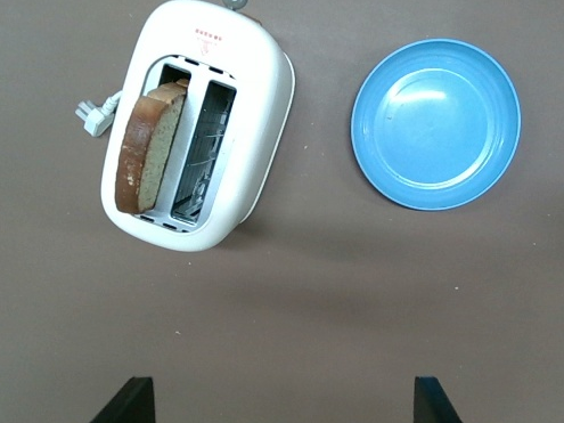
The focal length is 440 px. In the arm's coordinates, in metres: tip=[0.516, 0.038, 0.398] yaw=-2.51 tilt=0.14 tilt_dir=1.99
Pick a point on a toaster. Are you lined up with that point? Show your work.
Toaster: at (253, 88)
Where the gripper would land: (314, 195)
Offset right in the image ≈ -0.047 m
Offset up in the image ≈ 0.122 m
Image right, in the arm's axes = (cos(yaw), sin(yaw)) = (cos(-2.51), sin(-2.51)) = (-0.807, -0.590)
Image up, in the arm's axes = (-sin(yaw), cos(yaw)) = (0.590, -0.807)
Move = offset right × image right + offset up × image up = -0.047 × (-0.807, -0.590) + 0.122 × (0.590, -0.807) = (0.110, -0.071) m
Target = tip + move = (0.516, 0.038) + (0.110, -0.071) = (0.626, -0.033) m
Distance to move = √(0.110² + (-0.071)²) = 0.131 m
Lined up (within 0.02 m)? 0.131 ≥ 0.02, so no
